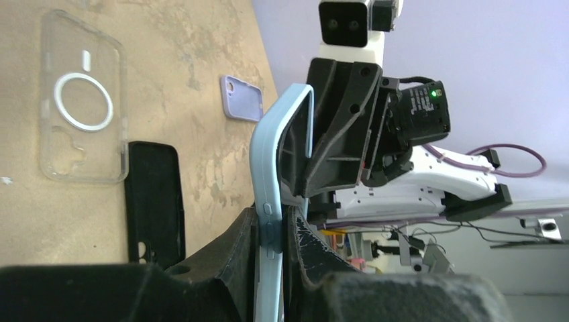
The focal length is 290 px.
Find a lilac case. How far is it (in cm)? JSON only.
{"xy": [243, 98], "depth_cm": 57.5}
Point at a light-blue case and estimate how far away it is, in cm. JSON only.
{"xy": [263, 168], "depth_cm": 11.6}
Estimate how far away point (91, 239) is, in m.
0.260
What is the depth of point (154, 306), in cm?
3.5
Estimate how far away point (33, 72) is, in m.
0.232
